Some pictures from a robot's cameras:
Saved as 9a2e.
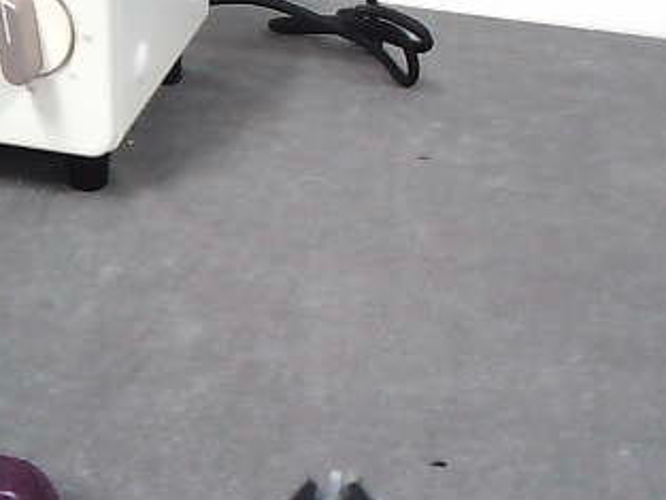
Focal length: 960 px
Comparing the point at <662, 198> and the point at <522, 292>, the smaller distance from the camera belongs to the point at <522, 292>.
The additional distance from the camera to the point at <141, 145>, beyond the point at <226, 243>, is 73mm.
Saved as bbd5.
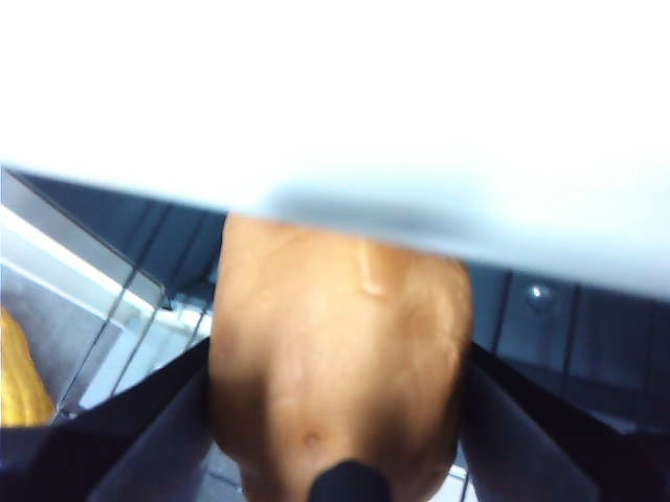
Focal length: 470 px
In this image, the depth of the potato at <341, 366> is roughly 82mm.
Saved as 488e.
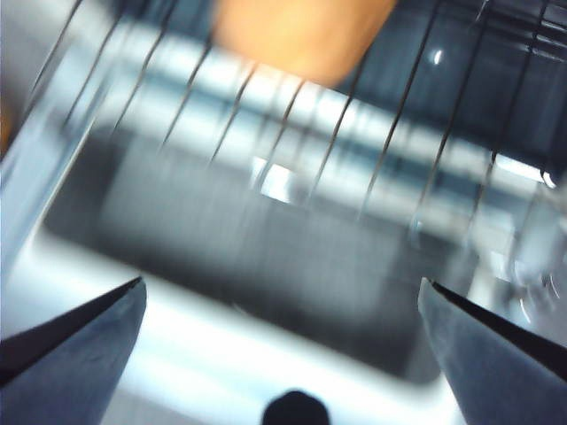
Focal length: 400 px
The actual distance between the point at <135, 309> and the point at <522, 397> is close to 100mm.
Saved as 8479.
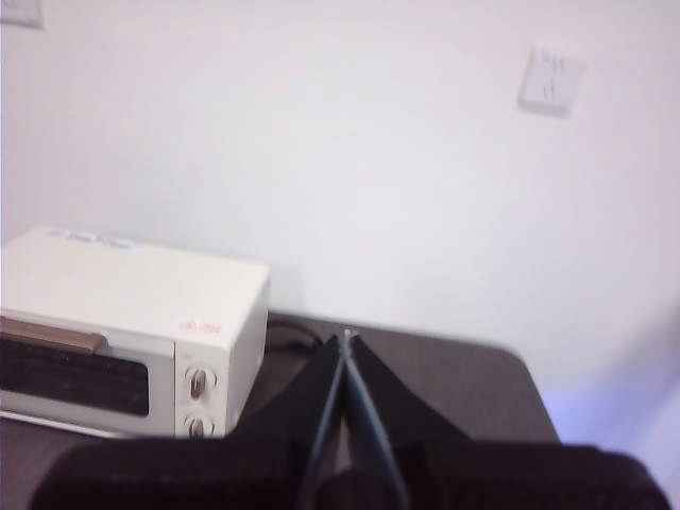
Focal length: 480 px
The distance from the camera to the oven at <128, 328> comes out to 541mm.
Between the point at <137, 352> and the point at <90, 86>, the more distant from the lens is the point at <90, 86>.
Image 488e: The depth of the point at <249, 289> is 247mm.
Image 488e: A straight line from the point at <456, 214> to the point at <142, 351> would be 212mm long.
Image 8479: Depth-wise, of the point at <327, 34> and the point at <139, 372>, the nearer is the point at <139, 372>.
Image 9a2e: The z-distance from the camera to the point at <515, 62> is 681mm.
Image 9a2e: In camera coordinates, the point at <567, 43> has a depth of 737mm.
